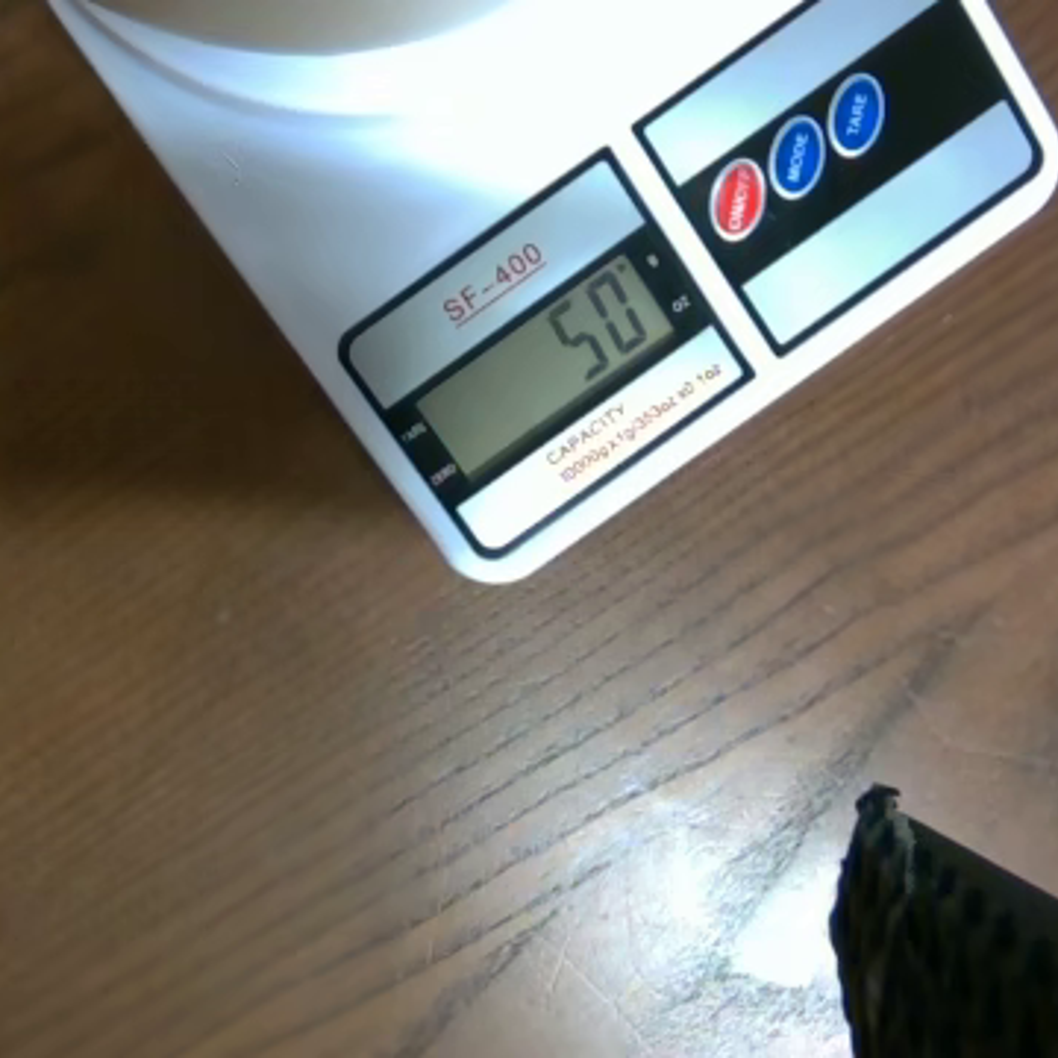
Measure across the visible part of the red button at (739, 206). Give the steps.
Actual span ≈ 1.6 cm
Opposite edges: (739, 160), (739, 239)
Span in pixels = 239 − 160 = 79 px
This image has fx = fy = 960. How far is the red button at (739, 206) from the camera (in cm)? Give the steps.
Depth = focal length × actual span ÷ span in pixels = 960 × 1.6 ÷ 79 = 19.4 cm
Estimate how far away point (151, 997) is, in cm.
21.9
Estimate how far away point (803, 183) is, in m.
0.19
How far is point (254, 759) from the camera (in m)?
0.22
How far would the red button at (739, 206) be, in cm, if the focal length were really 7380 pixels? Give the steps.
Depth = focal length × actual span ÷ span in pixels = 7380 × 1.6 ÷ 79 = 149.5 cm
